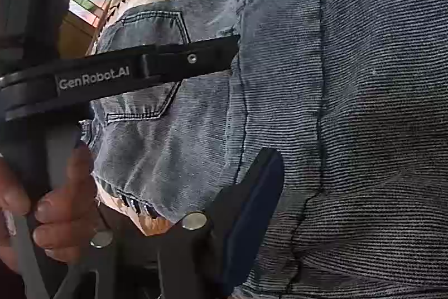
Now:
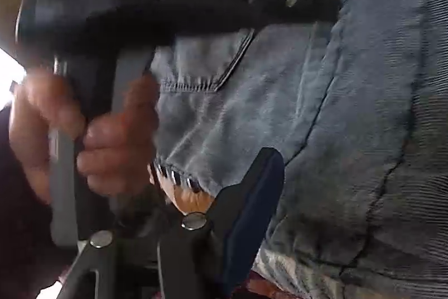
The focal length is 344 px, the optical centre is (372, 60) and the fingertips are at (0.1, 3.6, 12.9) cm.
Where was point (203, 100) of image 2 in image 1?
[150, 127]
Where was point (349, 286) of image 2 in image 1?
out of view
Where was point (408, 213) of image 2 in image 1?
[328, 235]
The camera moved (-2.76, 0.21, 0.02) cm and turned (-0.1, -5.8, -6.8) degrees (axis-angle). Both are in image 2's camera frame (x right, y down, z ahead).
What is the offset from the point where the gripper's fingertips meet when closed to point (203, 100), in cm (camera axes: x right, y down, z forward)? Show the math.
In image 1: (150, 127)
Lens distortion: too large to triangulate
Estimated depth ≈ 26.8 cm
Right of the camera ≈ -14.5 cm
Down from the camera ≈ 3.4 cm
From the fingertips = (right, down, depth) - fingertips = (-14.5, 3.4, 26.8) - (0.1, 3.6, 12.9) = (-14.6, -0.2, 13.9) cm
Between the fingers? no
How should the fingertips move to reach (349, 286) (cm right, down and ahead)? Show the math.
In image 1: out of view, so can't triangulate
Estimated depth ≈ 15.2 cm
Right of the camera ≈ -1.2 cm
Down from the camera ≈ 11.9 cm
From the fingertips = (right, down, depth) - fingertips = (-1.2, 11.9, 15.2) - (0.1, 3.6, 12.9) = (-1.3, 8.3, 2.3) cm
Between the fingers? no
